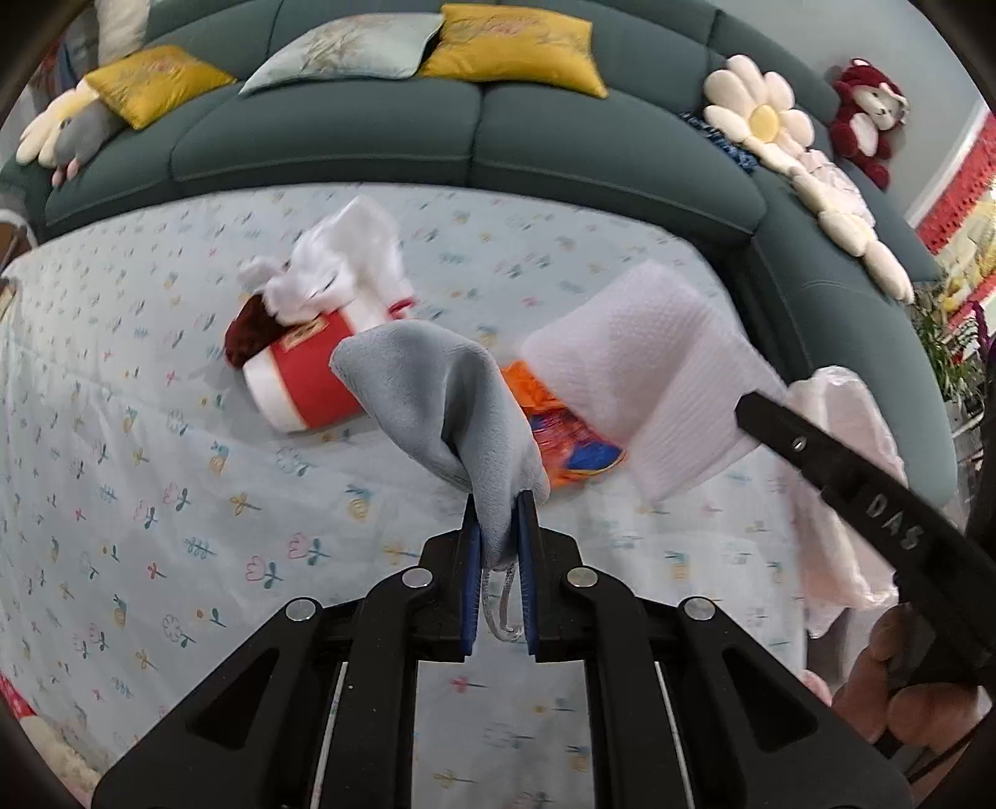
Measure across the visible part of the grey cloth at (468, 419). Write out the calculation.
True span ≈ 3.3 cm
Edge pixels: (416, 460), (508, 389)
Span in the image = sqrt((508 - 416)^2 + (460 - 389)^2) = 116 px
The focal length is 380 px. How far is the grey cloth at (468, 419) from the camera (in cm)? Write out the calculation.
Depth = focal length * true span / span in the image = 380 * 3.3 / 116 = 10.8 cm
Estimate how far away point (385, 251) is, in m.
0.204
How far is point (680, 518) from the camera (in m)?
0.222
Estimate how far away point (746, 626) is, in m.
0.191
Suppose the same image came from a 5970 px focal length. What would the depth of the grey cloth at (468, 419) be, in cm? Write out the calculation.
Depth = focal length * true span / span in the image = 5970 * 3.3 / 116 = 169.8 cm
